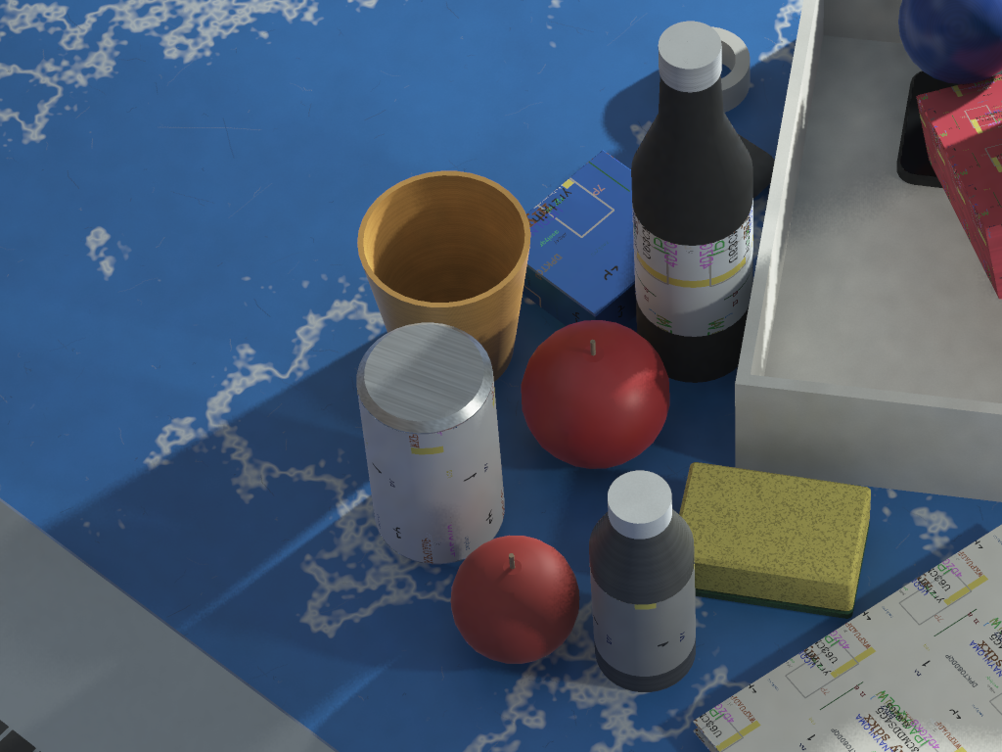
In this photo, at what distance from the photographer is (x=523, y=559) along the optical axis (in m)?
1.87

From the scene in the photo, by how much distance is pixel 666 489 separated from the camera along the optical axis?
1.80 metres

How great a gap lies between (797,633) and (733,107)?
1.112 feet

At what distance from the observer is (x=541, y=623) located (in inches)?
73.54

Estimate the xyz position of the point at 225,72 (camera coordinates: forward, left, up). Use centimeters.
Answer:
(214.3, 15.3, 16.8)

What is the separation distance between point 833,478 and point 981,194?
16.3cm

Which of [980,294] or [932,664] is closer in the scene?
[932,664]

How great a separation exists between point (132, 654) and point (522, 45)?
17.43 inches

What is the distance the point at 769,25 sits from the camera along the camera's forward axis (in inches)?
84.39

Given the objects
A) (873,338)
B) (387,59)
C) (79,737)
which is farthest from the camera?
(387,59)

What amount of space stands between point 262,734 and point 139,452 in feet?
0.63

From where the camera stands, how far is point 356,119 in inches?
83.41

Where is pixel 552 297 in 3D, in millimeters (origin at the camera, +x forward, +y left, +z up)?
(2017, -27, 41)

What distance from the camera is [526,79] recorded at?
212.9 cm

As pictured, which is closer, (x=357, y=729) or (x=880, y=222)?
(x=357, y=729)

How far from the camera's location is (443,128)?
211.2 centimetres

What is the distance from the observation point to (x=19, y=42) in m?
2.16
